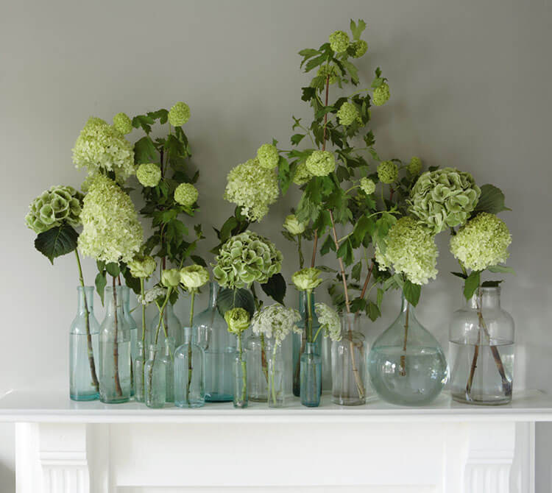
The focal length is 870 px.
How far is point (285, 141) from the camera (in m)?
1.89
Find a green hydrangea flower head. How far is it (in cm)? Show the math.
Location: (109, 223)
Edge pixels: (98, 174), (117, 262)
Apparent size = sqrt((117 - 98)^2 + (262 - 174)^2) = 90 px
Actual size: about 17.6 cm
Distance = focal length * actual size / apparent size = 870 * 17.6 / 90 = 170.1 cm
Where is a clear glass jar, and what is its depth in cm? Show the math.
Location: (481, 350)
Edge pixels: (481, 403), (483, 288)
Apparent size = sqrt((483 - 481)^2 + (403 - 288)^2) = 115 px
Actual size: about 23.5 cm
Distance = focal length * actual size / apparent size = 870 * 23.5 / 115 = 177.8 cm
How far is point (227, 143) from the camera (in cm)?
189.5
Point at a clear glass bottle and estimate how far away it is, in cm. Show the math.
Location: (114, 351)
Edge pixels: (114, 288), (114, 402)
Apparent size = 402 - 288 = 114 px
Actual size: about 23.3 cm
Distance = focal length * actual size / apparent size = 870 * 23.3 / 114 = 177.8 cm
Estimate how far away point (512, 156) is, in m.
1.91
